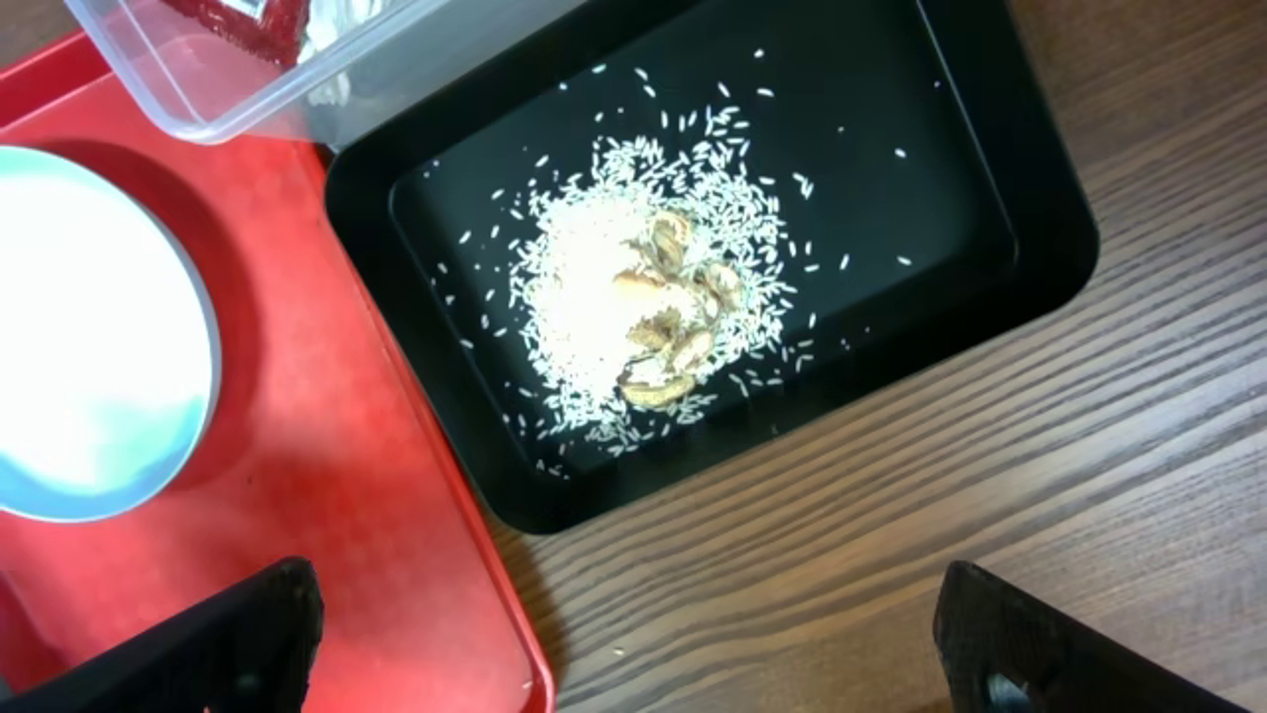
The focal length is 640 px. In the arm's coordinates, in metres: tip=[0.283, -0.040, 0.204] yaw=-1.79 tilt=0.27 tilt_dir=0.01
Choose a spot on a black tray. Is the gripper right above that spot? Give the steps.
Black tray: pixel (903, 72)
Spot straight below the gripper: (657, 356)
Error right in the image ≈ 0.102 m
Error up in the image ≈ 0.123 m
Image right, in the arm's axes = (cos(yaw), sin(yaw)) = (cos(-1.79), sin(-1.79)) = (-0.217, -0.976)
Image up, in the arm's axes = (-sin(yaw), cos(yaw)) = (0.976, -0.217)
Move = error right × image right + error up × image up = 0.102 × (-0.217, -0.976) + 0.123 × (0.976, -0.217) = (0.098, -0.126) m
Target = tip + move = (0.283, -0.040) + (0.098, -0.126) = (0.381, -0.166) m
Distance to move = √(0.098² + (-0.126)²) = 0.160 m
Lined up (within 0.02 m)? 0.160 ≥ 0.02, so no
